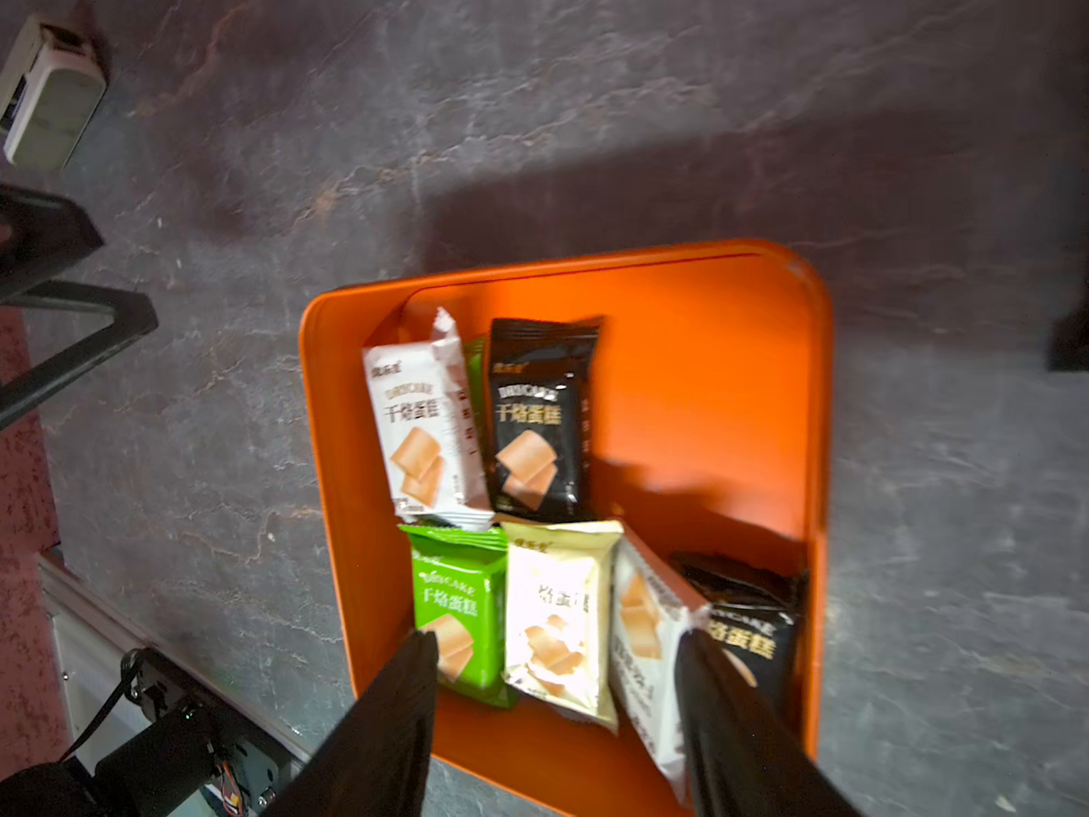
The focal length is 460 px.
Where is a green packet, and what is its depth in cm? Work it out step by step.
Location: (461, 559)
Endpoints: (453, 528), (460, 693)
Span in the image = sqrt((460 - 453)**2 + (693 - 528)**2) = 165 px
Physical span ~ 7.5 cm
Depth = focal length * physical span / span in the image = 460 * 7.5 / 165 = 20.9 cm
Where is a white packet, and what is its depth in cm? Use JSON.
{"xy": [416, 376], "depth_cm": 19.9}
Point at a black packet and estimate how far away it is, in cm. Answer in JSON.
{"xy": [538, 372], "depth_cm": 19.1}
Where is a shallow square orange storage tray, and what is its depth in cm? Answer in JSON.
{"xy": [710, 376], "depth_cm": 17.6}
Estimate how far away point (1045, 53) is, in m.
0.125
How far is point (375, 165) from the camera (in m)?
0.229
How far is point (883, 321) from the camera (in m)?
0.152
